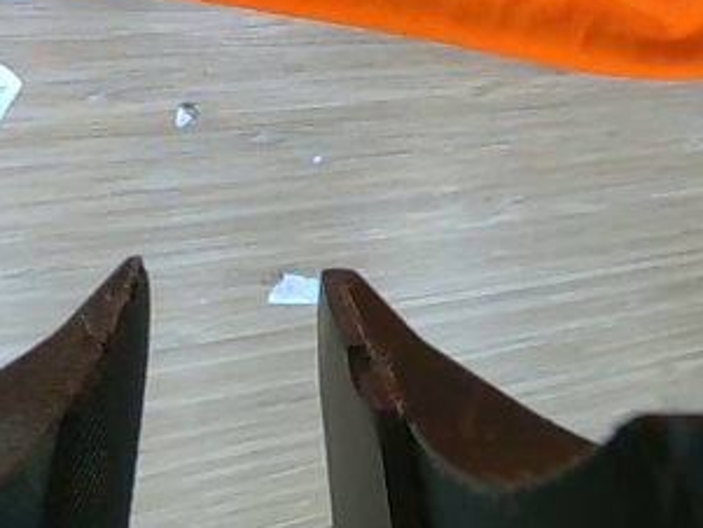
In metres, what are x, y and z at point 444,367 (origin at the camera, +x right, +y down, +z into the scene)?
(0.010, 0.011, 0.100)

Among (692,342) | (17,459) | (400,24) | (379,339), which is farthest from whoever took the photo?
(692,342)

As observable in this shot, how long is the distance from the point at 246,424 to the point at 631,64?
17.3cm

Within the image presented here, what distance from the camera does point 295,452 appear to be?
35.1 cm

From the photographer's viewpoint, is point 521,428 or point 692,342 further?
point 692,342

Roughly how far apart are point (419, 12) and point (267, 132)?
1.98 inches

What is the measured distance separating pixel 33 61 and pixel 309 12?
65mm

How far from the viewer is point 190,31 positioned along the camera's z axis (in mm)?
211

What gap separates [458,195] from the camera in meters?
0.294

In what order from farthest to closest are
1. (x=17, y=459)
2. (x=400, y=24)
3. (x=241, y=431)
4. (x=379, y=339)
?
1. (x=241, y=431)
2. (x=400, y=24)
3. (x=379, y=339)
4. (x=17, y=459)

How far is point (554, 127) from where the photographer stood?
0.292 metres

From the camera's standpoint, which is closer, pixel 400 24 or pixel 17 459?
pixel 17 459

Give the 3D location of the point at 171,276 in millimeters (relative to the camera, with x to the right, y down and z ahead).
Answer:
(-52, 4, 262)

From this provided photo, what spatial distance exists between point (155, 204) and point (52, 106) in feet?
0.143

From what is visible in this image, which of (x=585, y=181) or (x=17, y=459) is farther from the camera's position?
(x=585, y=181)

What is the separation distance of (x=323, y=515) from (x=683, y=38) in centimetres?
23.4

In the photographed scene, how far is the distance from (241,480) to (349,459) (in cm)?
25.5

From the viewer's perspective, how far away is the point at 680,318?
0.412m

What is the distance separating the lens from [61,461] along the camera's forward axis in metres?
0.073

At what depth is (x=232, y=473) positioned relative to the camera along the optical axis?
13.50 inches

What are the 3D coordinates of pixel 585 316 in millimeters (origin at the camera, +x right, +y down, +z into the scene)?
(91, 20, 376)

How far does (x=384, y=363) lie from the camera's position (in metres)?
0.101

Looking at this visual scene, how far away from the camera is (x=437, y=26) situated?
23.4cm
